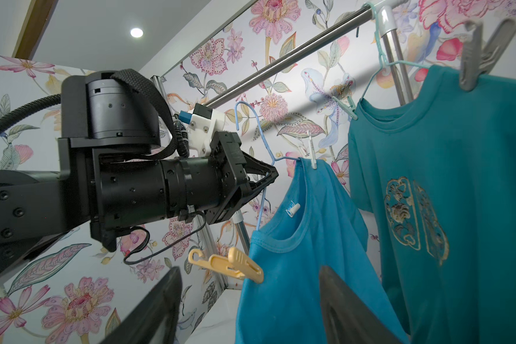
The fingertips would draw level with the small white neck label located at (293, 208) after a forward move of 17.1 centimeters.
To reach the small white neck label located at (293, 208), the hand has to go right.
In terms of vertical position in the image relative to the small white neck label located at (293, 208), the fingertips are further down.
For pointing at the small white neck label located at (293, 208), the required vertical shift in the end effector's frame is down.
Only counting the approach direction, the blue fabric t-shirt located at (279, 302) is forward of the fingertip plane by 6.1 centimeters.
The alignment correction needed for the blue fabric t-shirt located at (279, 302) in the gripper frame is 3.0 centimeters right and 12.1 centimeters down.
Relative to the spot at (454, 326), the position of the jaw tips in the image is higher.
